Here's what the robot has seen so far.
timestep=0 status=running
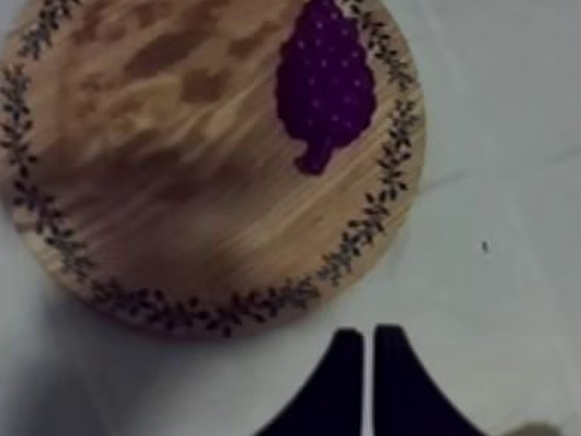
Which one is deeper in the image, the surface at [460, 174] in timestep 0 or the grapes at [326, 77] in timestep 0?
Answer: the surface at [460, 174] in timestep 0
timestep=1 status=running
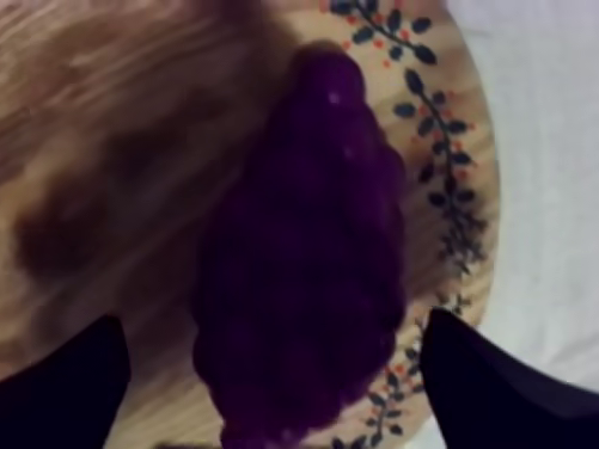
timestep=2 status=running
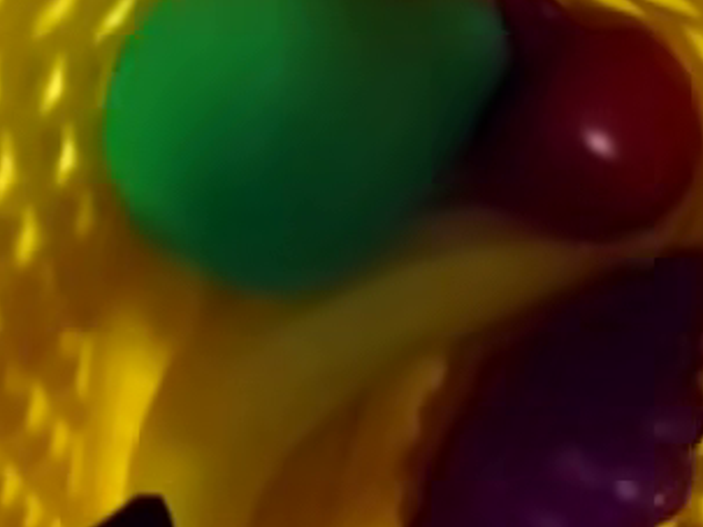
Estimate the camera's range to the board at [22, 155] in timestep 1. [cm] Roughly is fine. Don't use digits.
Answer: thirteen centimetres
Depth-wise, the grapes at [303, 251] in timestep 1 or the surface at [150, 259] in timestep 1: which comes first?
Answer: the grapes at [303, 251] in timestep 1
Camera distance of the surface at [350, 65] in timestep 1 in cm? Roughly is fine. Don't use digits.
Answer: eleven centimetres
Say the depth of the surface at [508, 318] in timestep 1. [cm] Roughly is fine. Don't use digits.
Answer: nineteen centimetres
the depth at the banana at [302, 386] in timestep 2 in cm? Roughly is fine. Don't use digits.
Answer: nineteen centimetres
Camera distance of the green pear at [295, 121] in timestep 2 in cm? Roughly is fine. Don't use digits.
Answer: fifteen centimetres
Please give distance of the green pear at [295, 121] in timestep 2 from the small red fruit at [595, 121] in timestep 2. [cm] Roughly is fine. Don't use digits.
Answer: six centimetres
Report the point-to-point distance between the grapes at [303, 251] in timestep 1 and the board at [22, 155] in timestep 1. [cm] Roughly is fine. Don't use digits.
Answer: ten centimetres
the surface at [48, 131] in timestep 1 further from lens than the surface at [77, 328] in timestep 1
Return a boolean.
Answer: false
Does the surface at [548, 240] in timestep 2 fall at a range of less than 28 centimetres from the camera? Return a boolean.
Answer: true
